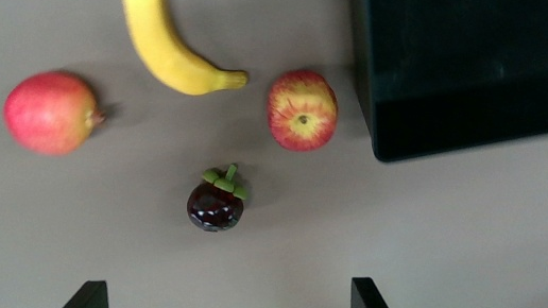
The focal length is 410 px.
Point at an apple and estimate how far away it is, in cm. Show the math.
Pixel: (303, 110)
Edge pixels: (302, 70), (302, 151)
Size in the image = 151 - 70 = 81 px
Physical size ≈ 7.7 cm
Distance from the camera = focal length · physical size / size in the image = 410 · 7.7 / 81 = 39.0 cm
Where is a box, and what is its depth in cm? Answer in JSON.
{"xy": [467, 113], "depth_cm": 38.9}
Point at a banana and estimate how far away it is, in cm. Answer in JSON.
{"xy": [154, 13], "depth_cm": 35.5}
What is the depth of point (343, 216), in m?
0.507
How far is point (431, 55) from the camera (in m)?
0.412
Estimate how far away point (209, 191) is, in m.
0.439
